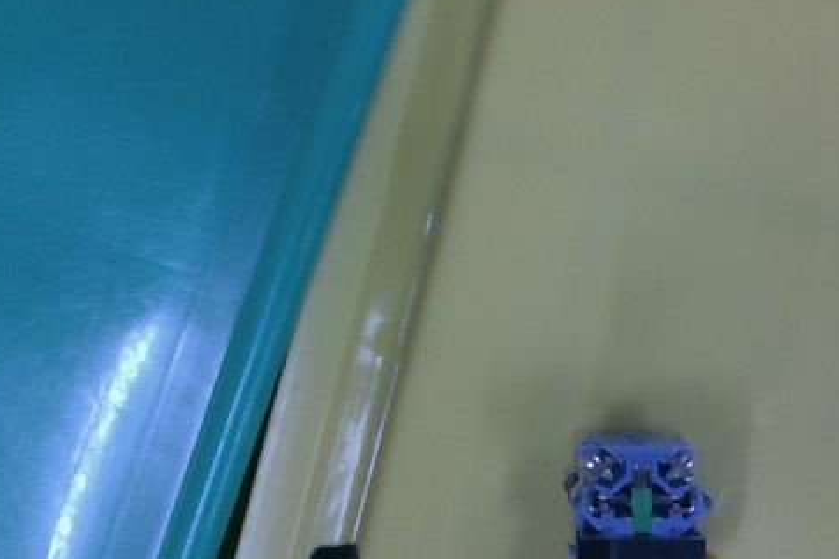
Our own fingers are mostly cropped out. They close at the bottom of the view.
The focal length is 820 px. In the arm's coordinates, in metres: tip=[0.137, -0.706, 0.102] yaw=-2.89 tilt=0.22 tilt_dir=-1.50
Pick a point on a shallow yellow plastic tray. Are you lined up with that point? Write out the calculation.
Shallow yellow plastic tray: at (737, 129)
Where the gripper would land: (581, 504)
Error right in the image ≈ 0.052 m
Error up in the image ≈ 0.106 m
Image right, in the arm's axes = (cos(yaw), sin(yaw)) = (cos(-2.89), sin(-2.89)) = (-0.969, -0.249)
Image up, in the arm's axes = (-sin(yaw), cos(yaw)) = (0.249, -0.969)
Move = error right * image right + error up * image up = 0.052 * (-0.969, -0.249) + 0.106 * (0.249, -0.969) = (-0.024, -0.116) m
Target = tip + move = (0.137, -0.706) + (-0.024, -0.116) = (0.113, -0.822) m
Length of the move = sqrt((-0.024)^2 + (-0.116)^2) = 0.118 m
Lined up (within 0.02 m)? 0.118 >= 0.02, so no
